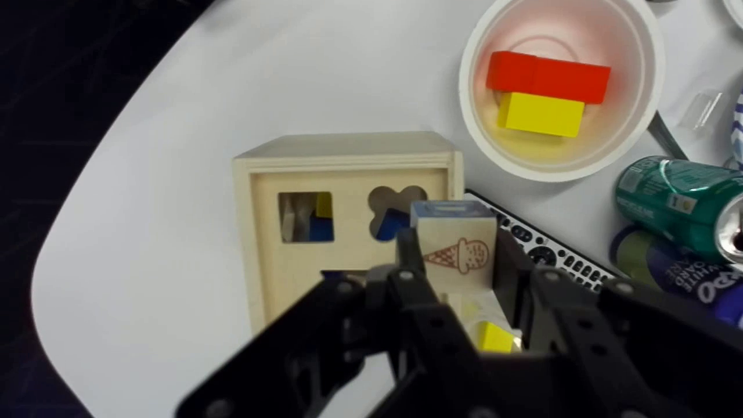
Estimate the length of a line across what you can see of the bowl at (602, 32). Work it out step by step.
Real size ≈ 16.1 cm
Edges: (459, 91), (661, 91)
Size in the image = 661 - 459 = 202 px
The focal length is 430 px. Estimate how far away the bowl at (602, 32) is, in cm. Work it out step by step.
Depth = focal length * real size / size in the image = 430 * 16.1 / 202 = 34.3 cm
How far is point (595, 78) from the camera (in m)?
0.345
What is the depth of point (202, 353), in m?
0.451
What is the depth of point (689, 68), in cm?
37.9
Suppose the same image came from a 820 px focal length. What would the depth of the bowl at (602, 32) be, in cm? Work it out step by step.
Depth = focal length * real size / size in the image = 820 * 16.1 / 202 = 65.4 cm
